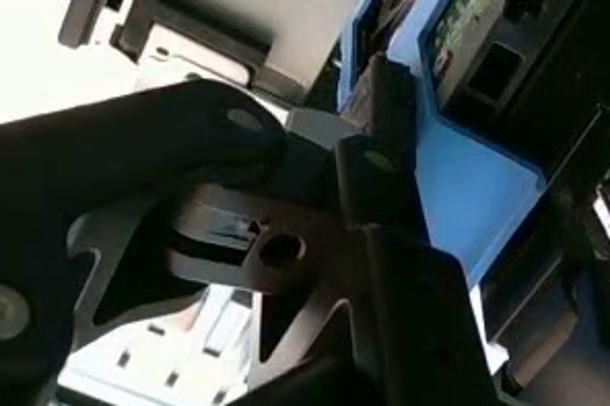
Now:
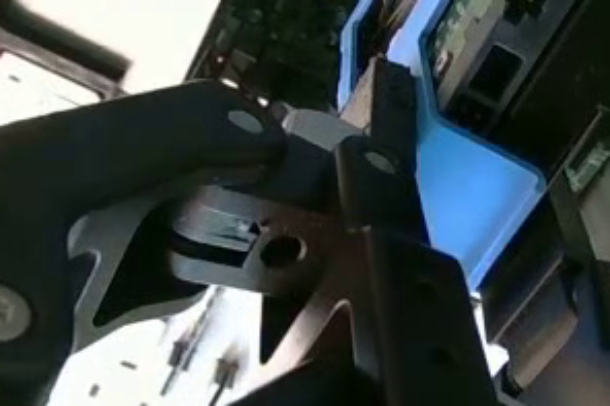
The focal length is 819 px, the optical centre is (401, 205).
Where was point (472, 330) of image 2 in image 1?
on the gripper
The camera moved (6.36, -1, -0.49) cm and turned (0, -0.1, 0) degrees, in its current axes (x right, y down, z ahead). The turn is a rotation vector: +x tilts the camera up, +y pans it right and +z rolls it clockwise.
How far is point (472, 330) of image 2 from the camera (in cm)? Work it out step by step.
In image 1: it moves with the camera, so can't triangulate
Estimated depth ~ 8.7 cm
